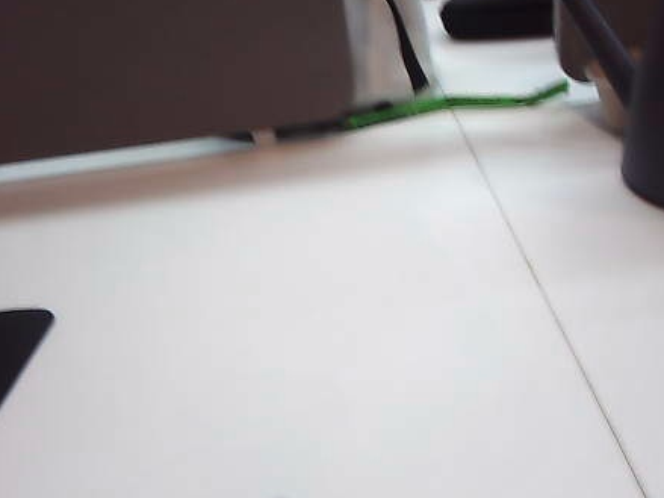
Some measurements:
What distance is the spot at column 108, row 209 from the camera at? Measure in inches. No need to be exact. It's roughly 24 in from the lens.
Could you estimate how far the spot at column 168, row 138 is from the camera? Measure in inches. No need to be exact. Roughly 28 in from the viewpoint.
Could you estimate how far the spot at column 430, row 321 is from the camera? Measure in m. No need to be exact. I'd estimate 0.40 m.
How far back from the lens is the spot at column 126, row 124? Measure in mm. 693 mm, roughly.
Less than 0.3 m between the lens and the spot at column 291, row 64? No.
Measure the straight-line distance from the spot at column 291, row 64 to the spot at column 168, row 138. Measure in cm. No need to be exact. About 15 cm.
